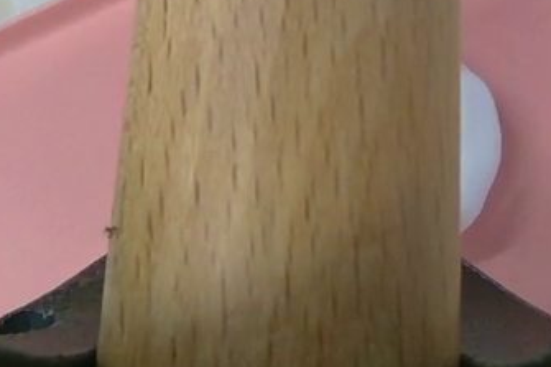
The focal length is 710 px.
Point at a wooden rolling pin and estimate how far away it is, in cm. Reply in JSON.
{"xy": [277, 351], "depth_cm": 5.4}
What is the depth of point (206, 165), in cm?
6.0
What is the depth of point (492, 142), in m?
0.220
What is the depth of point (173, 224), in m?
0.060
